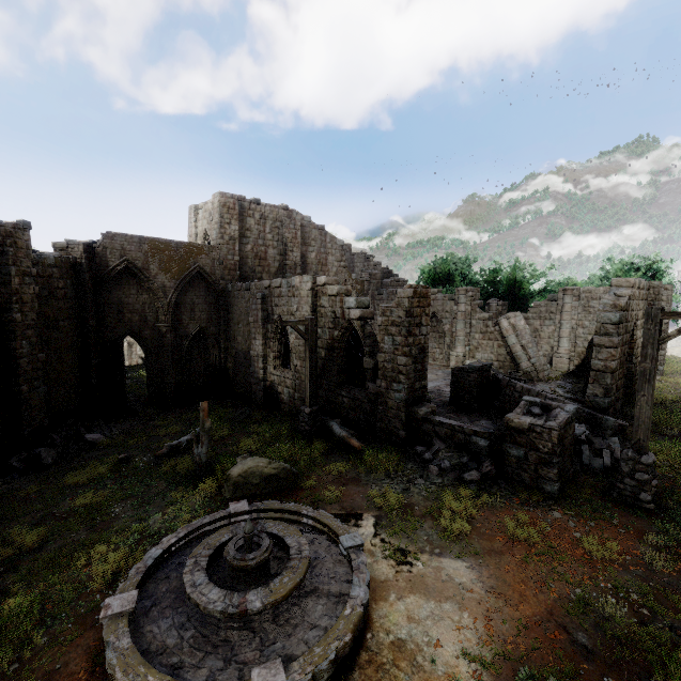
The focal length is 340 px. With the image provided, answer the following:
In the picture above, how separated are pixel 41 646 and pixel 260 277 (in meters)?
21.7

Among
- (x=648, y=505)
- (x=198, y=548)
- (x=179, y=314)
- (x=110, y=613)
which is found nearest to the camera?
(x=110, y=613)

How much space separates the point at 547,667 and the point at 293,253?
982 inches

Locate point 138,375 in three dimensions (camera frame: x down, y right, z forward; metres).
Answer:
(3.14, -18.21, 30.86)

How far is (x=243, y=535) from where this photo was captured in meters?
6.10

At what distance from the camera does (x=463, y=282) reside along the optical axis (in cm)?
4152

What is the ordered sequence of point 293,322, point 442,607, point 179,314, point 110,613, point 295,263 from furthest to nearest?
point 295,263 > point 179,314 > point 293,322 > point 442,607 > point 110,613

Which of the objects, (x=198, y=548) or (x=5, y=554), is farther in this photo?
(x=5, y=554)

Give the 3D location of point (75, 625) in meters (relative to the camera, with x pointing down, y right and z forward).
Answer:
(4.65, -4.33, 5.61)

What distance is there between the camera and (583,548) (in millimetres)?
6914

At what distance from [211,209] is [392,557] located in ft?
78.7

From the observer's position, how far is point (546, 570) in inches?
251

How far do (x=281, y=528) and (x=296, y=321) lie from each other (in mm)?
7576

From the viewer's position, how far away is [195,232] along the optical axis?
25729 mm

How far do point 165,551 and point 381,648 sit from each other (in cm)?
417

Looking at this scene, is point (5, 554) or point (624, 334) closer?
point (5, 554)

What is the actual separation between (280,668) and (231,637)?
1.02 metres

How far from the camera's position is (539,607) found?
5.62 metres

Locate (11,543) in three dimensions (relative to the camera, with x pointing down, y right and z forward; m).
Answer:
(4.61, -7.49, 7.81)

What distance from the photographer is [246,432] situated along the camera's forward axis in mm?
14822

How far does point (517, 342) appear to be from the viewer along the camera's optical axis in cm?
2264

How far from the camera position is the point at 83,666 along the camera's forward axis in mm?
4929
